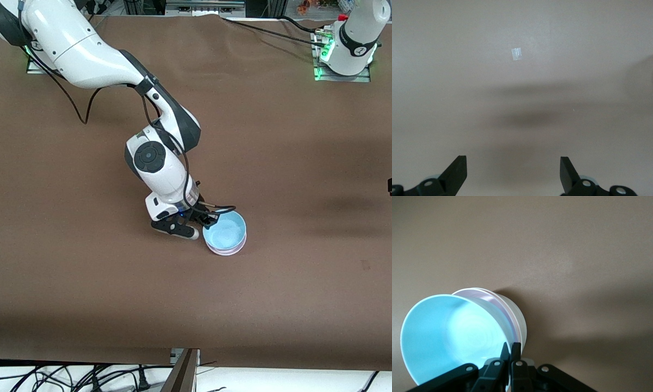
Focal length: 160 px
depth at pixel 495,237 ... 233 mm
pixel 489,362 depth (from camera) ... 123 mm
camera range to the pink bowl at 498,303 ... 178 mm
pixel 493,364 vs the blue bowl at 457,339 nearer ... pixel 493,364
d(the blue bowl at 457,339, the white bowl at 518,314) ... 77 mm
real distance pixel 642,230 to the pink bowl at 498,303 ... 172 mm
